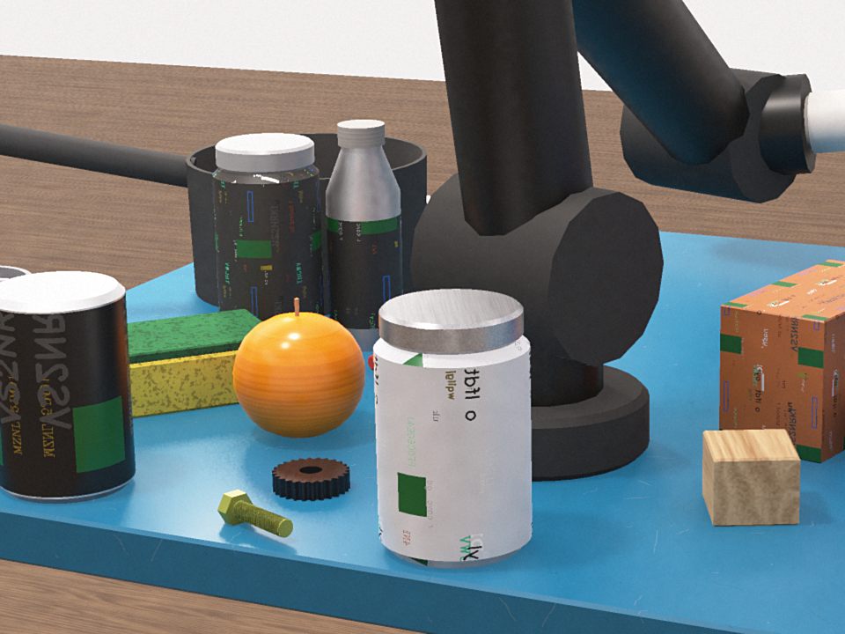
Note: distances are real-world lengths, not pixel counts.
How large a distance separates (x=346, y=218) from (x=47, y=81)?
5.177 meters

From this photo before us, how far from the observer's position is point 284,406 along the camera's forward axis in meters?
1.298

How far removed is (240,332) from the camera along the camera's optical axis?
140.4 centimetres

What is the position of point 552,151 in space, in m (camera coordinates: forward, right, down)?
(1.220, 0.068, -0.086)

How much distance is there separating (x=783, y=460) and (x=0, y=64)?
5901 mm

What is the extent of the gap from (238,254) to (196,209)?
0.160 meters

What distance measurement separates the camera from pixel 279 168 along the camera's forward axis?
1.451 meters

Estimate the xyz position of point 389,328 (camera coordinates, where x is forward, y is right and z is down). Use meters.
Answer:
(1.113, -0.016, 0.006)

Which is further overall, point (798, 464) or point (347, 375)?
point (347, 375)

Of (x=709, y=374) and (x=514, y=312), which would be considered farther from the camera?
(x=709, y=374)

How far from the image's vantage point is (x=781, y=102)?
65.96 inches

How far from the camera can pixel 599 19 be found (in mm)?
1370

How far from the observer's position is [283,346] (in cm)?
129.9

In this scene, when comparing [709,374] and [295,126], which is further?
[295,126]

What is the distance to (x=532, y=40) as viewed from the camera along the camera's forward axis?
1.197 metres

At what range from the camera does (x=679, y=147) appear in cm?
164.0

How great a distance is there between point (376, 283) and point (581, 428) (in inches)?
11.22
